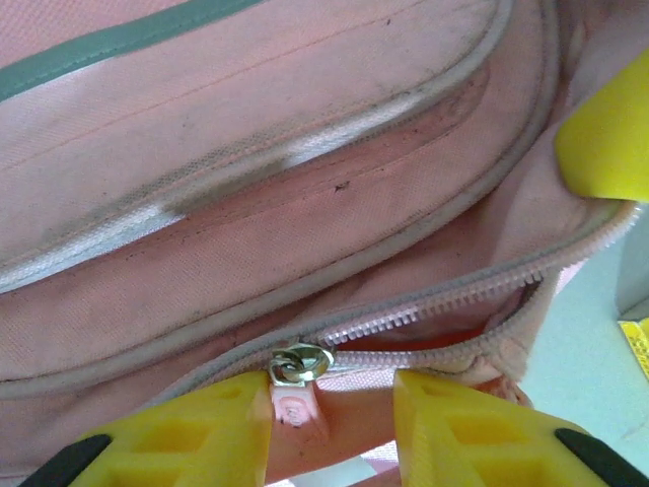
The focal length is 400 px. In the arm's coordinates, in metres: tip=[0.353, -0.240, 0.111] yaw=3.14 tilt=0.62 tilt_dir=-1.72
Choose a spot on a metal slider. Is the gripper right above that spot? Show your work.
Metal slider: pixel (301, 361)
Going straight down, the gripper lands at: (330, 384)
Offset right in the image: about -0.007 m
Offset up in the image: about 0.008 m
Image right, in the arm's axes = (cos(yaw), sin(yaw)) = (cos(3.14), sin(3.14)) = (-1.000, 0.002)
Image up, in the arm's axes = (-sin(yaw), cos(yaw)) = (-0.002, -1.000)
Move = offset right * image right + offset up * image up = -0.007 * (-1.000, 0.002) + 0.008 * (-0.002, -1.000) = (0.007, -0.008) m
Goal = tip + move = (0.353, -0.240) + (0.007, -0.008) = (0.360, -0.248) m
Distance to move = sqrt(0.007^2 + (-0.008)^2) = 0.011 m
Lined up (within 0.02 m)? 0.011 < 0.02, so yes
